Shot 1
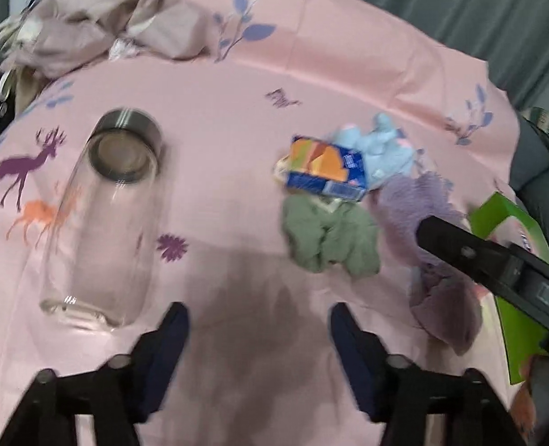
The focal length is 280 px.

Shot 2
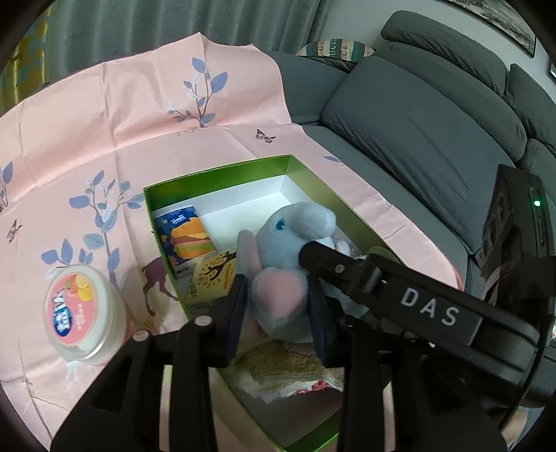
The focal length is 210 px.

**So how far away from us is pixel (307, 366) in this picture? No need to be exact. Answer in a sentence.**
The distance between the lens and pixel (307, 366) is 12 cm.

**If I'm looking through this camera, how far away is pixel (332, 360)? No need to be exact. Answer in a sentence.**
Relative to the camera, pixel (332, 360) sits at a depth of 6 cm.

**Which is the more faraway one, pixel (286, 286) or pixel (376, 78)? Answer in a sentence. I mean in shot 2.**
From the camera's viewpoint, the farther of pixel (286, 286) and pixel (376, 78) is pixel (376, 78).

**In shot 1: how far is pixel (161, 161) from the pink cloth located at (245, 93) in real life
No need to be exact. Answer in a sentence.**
As the crow flies, the pink cloth located at (245, 93) to pixel (161, 161) is 19 cm.

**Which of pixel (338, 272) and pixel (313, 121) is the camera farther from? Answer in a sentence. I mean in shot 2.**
When pixel (338, 272) and pixel (313, 121) are compared by camera distance, the farther is pixel (313, 121).

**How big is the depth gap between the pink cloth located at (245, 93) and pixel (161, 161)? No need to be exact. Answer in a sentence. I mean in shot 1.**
The depth of the pink cloth located at (245, 93) minus the depth of pixel (161, 161) comes out to 12 cm.

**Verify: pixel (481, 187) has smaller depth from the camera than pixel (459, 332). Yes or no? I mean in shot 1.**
no

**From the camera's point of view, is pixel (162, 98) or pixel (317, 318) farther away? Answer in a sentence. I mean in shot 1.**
Measured from the camera, the farther of pixel (317, 318) and pixel (162, 98) is pixel (162, 98).

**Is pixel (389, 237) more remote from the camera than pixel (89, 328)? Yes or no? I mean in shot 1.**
yes

